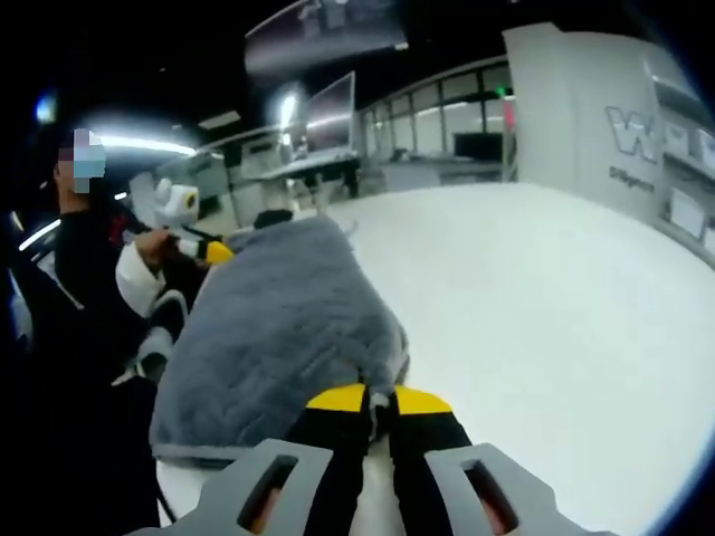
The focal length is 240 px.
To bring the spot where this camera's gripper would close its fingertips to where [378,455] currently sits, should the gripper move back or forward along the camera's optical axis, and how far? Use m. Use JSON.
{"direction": "back", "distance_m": 0.031}

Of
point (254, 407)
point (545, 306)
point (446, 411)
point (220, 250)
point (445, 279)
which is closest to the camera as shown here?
point (446, 411)

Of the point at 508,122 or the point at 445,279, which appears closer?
the point at 445,279

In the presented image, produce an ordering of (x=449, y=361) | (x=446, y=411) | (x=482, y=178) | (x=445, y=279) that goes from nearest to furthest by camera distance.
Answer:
1. (x=446, y=411)
2. (x=449, y=361)
3. (x=445, y=279)
4. (x=482, y=178)

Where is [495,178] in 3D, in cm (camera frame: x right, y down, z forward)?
(135.7, -110.4, 219.0)

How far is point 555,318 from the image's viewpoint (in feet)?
0.53

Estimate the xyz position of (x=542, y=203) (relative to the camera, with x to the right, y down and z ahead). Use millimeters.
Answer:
(505, -222, 546)

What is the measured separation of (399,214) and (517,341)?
1.239ft

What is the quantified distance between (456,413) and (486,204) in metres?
0.54

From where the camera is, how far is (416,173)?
81.34 inches

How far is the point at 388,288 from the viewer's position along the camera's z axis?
0.779ft

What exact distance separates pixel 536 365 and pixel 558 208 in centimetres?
61.9

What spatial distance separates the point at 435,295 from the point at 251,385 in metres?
0.17

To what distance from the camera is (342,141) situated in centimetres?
57.4

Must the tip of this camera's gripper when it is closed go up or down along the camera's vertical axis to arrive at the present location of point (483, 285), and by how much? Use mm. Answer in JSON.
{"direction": "up", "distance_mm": 48}

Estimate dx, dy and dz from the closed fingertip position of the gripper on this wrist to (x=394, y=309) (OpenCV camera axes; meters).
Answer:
(0.009, -0.028, 0.078)

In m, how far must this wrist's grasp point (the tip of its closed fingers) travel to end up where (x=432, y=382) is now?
0.03

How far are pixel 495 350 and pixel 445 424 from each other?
0.336ft

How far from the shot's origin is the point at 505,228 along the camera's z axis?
36.7 cm

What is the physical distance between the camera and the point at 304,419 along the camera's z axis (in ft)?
0.23

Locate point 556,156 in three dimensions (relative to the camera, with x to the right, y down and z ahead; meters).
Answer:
(2.120, -1.395, 1.828)

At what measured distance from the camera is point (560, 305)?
17.6cm

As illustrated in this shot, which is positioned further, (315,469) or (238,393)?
(238,393)

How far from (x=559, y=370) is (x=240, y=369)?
0.21m

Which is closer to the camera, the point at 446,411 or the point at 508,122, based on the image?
the point at 446,411

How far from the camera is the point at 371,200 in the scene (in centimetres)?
65.1

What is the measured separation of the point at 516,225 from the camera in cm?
38.3
